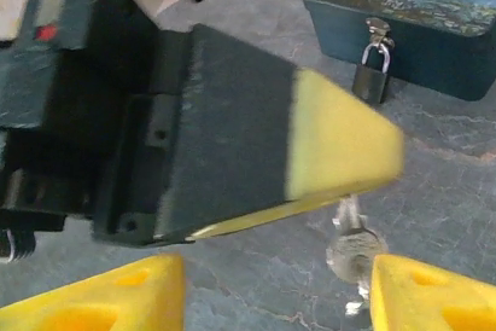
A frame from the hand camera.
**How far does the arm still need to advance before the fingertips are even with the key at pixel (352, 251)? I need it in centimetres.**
~3.4 cm.

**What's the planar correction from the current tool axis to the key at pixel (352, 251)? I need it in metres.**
Right: 0.021 m; down: 0.026 m.

